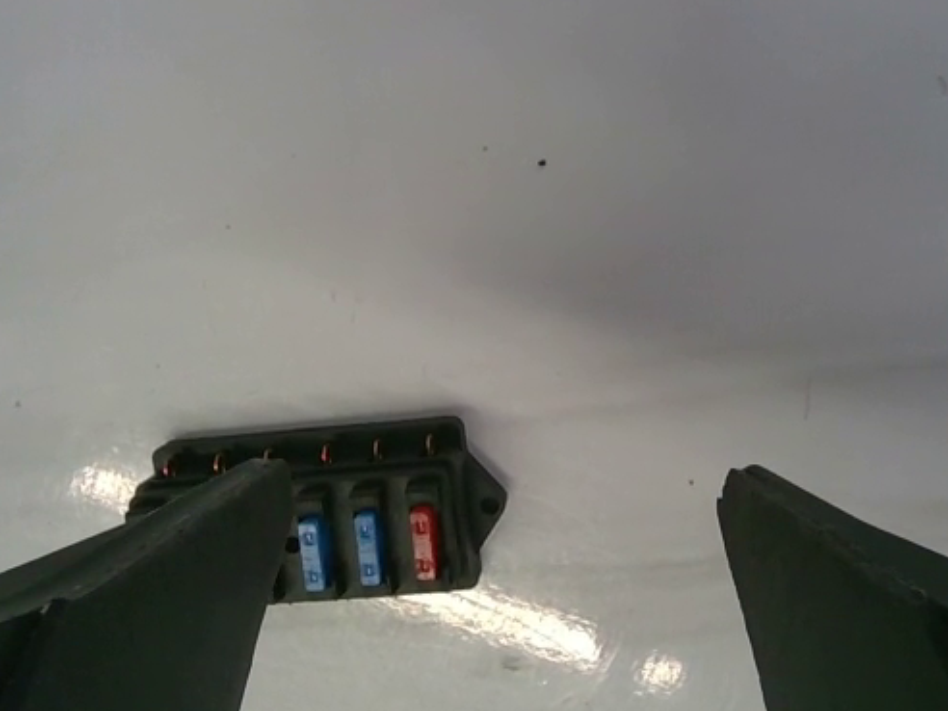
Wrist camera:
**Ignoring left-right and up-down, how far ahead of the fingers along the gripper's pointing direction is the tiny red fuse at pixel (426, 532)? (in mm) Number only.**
15

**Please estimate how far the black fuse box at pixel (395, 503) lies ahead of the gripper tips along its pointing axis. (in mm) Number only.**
26

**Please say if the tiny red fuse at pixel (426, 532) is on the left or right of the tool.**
left

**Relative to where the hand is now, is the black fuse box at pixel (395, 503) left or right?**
left

